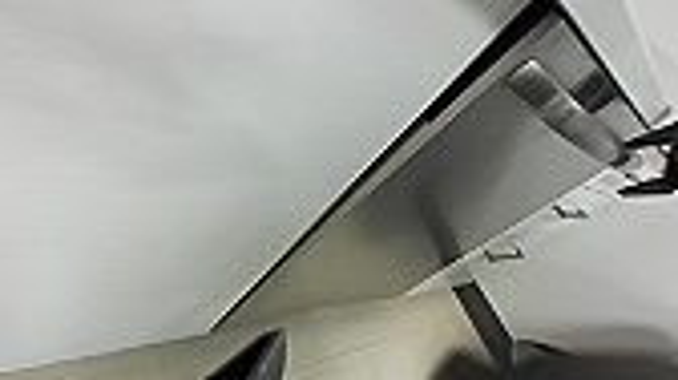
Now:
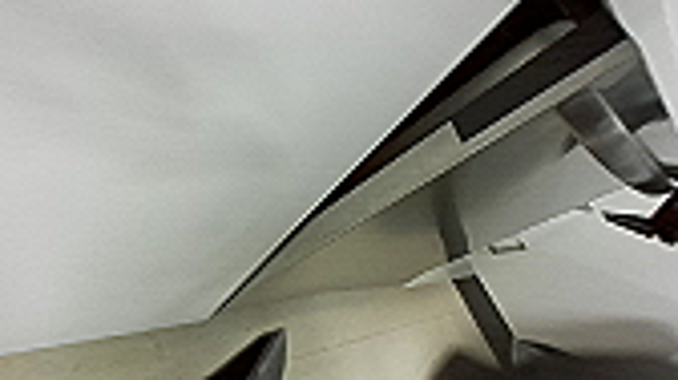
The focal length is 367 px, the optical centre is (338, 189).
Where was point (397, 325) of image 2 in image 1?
[397, 334]
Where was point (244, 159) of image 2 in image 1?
[241, 181]
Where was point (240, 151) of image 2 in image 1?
[237, 174]
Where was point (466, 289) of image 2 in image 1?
[465, 296]
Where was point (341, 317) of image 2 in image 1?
[341, 327]
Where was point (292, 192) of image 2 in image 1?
[288, 209]
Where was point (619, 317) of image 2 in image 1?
[618, 322]
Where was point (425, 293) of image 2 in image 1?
[425, 301]
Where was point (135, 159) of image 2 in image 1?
[137, 184]
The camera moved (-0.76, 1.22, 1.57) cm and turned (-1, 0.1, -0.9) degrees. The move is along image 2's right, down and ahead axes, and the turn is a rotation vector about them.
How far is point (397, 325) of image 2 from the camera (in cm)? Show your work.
In image 1: (397, 334)
Lens distortion: small
With the camera's turn undone = (397, 334) rotated by (1, -0.1, 0.9) degrees = (394, 328)
Disparity in x = 394 − 397 = -3 px, too small to triangulate
Depth ≈ 115.5 cm
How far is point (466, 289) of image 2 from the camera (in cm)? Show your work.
In image 1: (465, 296)
Lens distortion: small
With the camera's turn undone = (465, 296) rotated by (1, -0.1, 0.9) degrees = (462, 291)
Disparity in x = 462 − 466 = -4 px, too small to triangulate
Depth ≈ 148.9 cm
